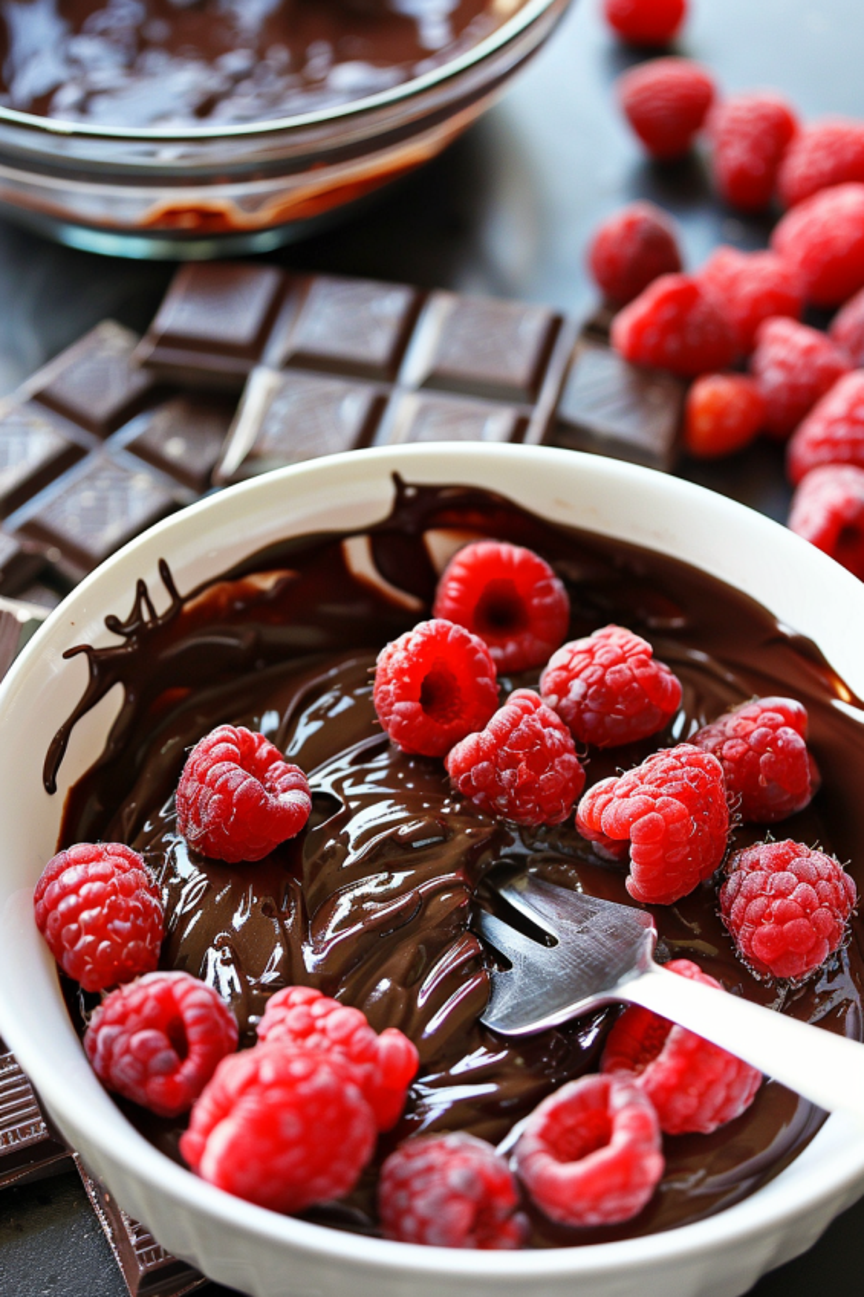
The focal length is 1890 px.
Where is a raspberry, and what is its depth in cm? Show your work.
Location: (282, 1127)
Edges: (182, 1135), (373, 1124)
Apparent span = sqrt((373 - 182)**2 + (1135 - 1124)**2) = 191 px
Real span ~ 2.1 cm
Distance from the camera = focal length * real span / apparent span = 1890 * 2.1 / 191 = 20.8 cm
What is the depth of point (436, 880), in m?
0.252
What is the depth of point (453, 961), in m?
0.246
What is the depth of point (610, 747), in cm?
26.8
